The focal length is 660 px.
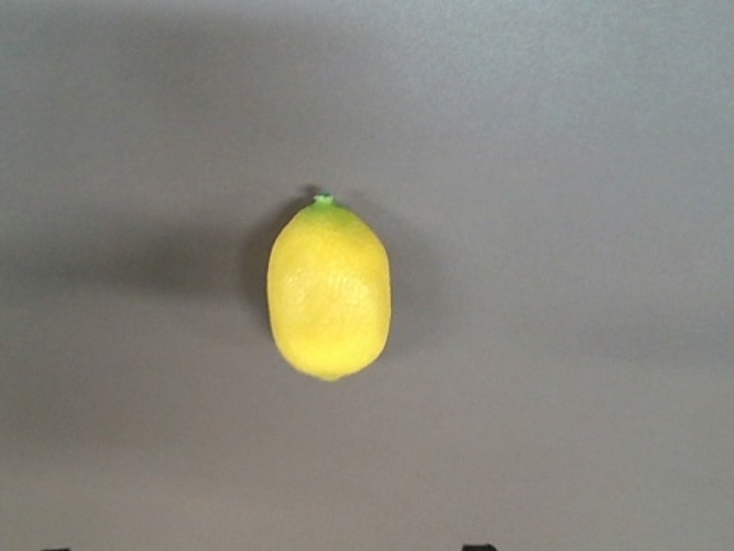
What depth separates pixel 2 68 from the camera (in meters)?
0.308

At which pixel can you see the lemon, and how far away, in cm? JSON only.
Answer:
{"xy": [327, 288], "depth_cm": 29.2}

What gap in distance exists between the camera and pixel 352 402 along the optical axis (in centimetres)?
38.0

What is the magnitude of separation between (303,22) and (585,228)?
0.174 meters

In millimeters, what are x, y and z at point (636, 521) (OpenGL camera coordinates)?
(170, -155, -419)

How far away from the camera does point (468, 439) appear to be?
1.287 feet

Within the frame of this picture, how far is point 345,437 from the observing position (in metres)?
0.389

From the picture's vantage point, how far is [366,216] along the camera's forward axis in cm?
34.2

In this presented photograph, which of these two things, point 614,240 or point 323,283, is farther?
point 614,240

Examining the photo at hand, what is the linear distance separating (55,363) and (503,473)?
27.6cm

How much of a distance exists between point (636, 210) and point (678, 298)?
58 millimetres

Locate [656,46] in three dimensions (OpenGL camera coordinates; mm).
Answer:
(132, 105, -319)

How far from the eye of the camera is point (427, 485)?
0.403m

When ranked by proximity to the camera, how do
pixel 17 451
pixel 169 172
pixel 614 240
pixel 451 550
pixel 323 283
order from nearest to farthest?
pixel 323 283 → pixel 169 172 → pixel 614 240 → pixel 17 451 → pixel 451 550

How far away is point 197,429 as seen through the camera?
38.3 cm

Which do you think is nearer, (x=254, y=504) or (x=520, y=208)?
(x=520, y=208)

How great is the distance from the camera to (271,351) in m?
0.367

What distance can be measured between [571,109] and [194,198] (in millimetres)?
190
